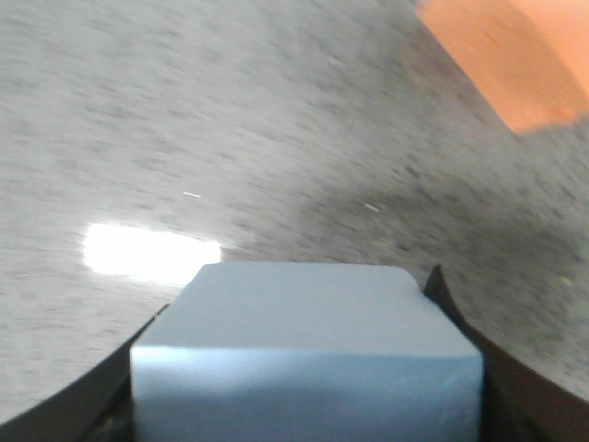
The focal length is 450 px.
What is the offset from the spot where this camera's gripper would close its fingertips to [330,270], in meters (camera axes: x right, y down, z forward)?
(0.008, -0.015, 0.010)

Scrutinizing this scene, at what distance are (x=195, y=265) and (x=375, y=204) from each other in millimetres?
83

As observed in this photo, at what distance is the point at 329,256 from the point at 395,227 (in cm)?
3.0

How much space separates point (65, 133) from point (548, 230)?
20.9 centimetres

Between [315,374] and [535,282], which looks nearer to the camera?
[315,374]

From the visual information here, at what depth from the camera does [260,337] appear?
86 millimetres

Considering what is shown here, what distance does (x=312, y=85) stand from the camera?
19.1cm

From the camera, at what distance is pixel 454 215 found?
7.54 inches

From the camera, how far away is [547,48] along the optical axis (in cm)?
13.0

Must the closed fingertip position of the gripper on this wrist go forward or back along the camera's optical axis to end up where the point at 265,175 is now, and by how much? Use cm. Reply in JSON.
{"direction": "forward", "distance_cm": 7.8}

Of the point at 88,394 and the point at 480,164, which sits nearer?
the point at 88,394

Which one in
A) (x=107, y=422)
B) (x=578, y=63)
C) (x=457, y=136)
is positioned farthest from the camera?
(x=457, y=136)

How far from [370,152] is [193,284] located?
0.11 meters

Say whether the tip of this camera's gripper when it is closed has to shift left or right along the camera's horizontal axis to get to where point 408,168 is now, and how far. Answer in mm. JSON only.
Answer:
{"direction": "right", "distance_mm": 46}

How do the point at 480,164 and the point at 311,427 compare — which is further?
the point at 480,164

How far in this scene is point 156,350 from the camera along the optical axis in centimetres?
8.1

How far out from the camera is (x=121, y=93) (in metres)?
0.20

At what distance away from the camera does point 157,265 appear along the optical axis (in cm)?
20.0

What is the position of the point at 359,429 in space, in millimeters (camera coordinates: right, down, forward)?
(12, 40, 82)

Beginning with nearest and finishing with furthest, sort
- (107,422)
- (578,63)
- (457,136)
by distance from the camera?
(107,422) → (578,63) → (457,136)

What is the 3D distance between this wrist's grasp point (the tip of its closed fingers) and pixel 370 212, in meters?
0.09

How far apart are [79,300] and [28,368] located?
0.04 m

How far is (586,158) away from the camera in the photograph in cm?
18.7

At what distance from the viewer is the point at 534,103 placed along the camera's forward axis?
0.16 metres

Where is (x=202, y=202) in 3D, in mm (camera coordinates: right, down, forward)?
(-39, -4, 197)

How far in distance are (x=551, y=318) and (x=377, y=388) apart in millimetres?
145

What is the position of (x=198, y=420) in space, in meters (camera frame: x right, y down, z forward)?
(-0.017, 0.038, 0.082)
